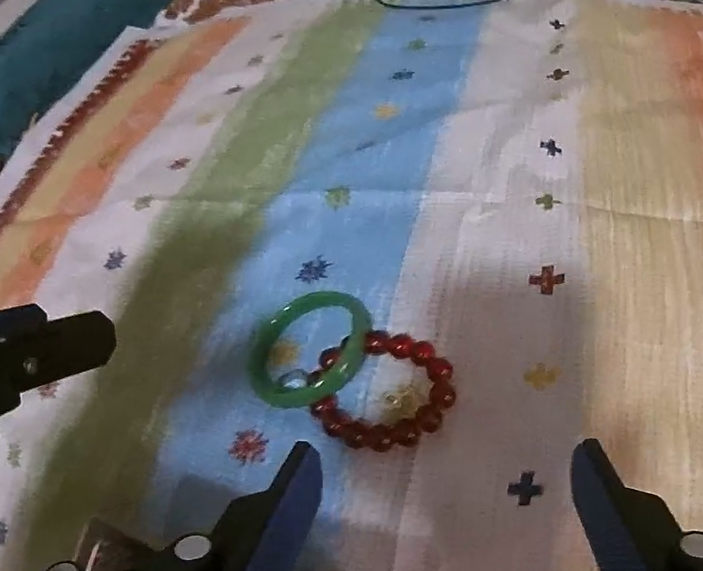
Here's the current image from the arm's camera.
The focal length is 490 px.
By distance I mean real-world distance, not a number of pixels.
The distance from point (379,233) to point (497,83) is 192 mm.
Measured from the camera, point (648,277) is 234 mm away.
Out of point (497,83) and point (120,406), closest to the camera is point (120,406).
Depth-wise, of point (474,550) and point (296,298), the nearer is point (474,550).
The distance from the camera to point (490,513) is 190 mm.
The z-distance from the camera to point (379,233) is 307 mm.
